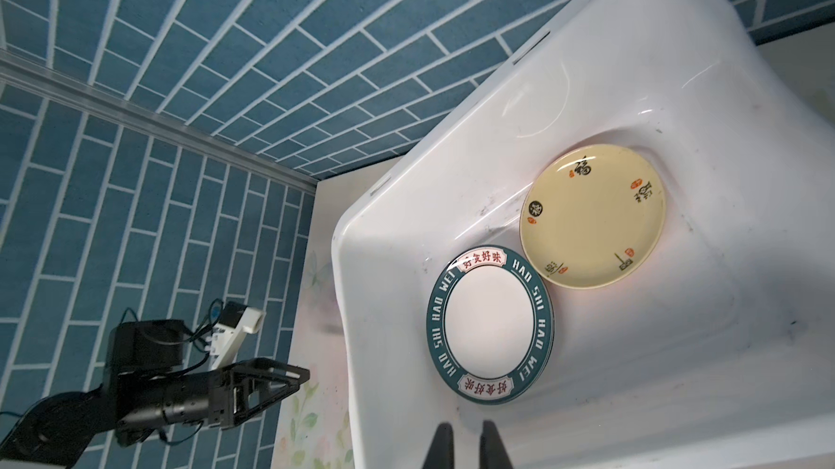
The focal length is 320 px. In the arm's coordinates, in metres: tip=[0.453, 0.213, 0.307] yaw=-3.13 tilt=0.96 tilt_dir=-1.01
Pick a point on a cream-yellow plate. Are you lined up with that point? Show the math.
Cream-yellow plate: at (594, 215)
Going straight down, the gripper lands at: (631, 380)
Offset right in the image: about -0.009 m
Offset up in the image: about 0.159 m
Image right, in the arm's axes = (cos(yaw), sin(yaw)) = (cos(-3.13), sin(-3.13)) = (-1.000, -0.012)
Image up, in the arm's axes = (-sin(yaw), cos(yaw)) = (0.012, -1.000)
Move = offset right * image right + offset up * image up = -0.009 * (-1.000, -0.012) + 0.159 * (0.012, -1.000) = (0.011, -0.159) m
Goal = tip + move = (0.453, 0.213) + (0.011, -0.159) = (0.464, 0.054) m
Length of the move = sqrt(0.011^2 + (-0.159)^2) = 0.159 m
Lined up (within 0.02 m)? 0.159 >= 0.02, so no
